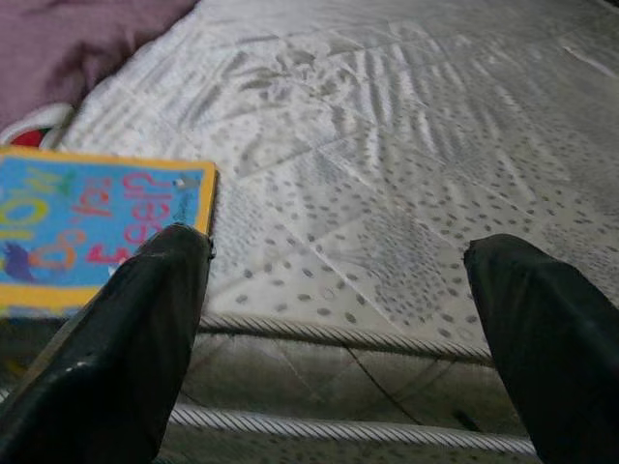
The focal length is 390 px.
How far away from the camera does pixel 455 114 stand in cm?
50.3

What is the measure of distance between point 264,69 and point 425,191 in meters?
0.302

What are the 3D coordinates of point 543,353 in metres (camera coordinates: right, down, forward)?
(0.042, 0.022, 0.071)

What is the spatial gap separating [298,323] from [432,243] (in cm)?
13.6

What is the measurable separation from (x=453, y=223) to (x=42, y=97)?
40.0cm

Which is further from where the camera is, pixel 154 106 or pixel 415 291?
pixel 154 106

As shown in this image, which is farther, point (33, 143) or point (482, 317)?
point (33, 143)

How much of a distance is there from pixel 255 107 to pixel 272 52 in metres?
0.182

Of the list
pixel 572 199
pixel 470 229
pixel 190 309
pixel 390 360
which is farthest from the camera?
pixel 572 199

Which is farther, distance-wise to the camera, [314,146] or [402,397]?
[314,146]

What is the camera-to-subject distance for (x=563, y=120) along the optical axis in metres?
0.534

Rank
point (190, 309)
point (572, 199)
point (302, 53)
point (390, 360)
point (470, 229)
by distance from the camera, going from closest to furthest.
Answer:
1. point (190, 309)
2. point (390, 360)
3. point (470, 229)
4. point (572, 199)
5. point (302, 53)

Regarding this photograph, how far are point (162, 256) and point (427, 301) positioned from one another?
0.235 metres

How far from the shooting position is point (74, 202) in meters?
0.297

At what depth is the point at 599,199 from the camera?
1.309 ft

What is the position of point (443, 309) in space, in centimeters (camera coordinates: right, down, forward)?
(9.3, 5.6, 27.5)

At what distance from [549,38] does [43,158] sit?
0.964 metres

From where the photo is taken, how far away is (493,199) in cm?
37.6

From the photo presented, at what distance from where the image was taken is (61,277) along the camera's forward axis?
0.246m

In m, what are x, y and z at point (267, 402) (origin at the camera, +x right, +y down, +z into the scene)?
(-0.027, 0.113, 0.257)

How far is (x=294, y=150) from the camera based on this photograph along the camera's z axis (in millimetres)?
399

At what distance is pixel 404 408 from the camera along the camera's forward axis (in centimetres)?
25.9

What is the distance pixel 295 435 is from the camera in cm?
27.2
